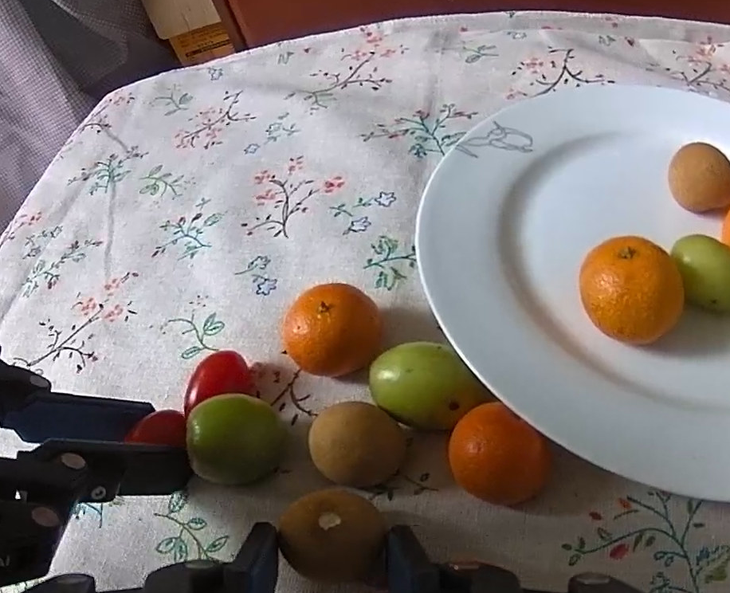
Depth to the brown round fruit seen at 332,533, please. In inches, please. 5.1 in.
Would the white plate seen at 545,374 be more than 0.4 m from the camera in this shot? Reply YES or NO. NO
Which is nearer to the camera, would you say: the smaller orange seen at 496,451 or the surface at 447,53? Pretty sure it's the smaller orange seen at 496,451.
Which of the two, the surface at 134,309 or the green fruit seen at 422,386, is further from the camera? The surface at 134,309 lies farther out.
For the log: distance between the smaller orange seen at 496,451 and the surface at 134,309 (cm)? Around 18.3 cm.
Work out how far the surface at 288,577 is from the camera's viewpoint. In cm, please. The camera is 16.3 cm from the surface at 288,577.
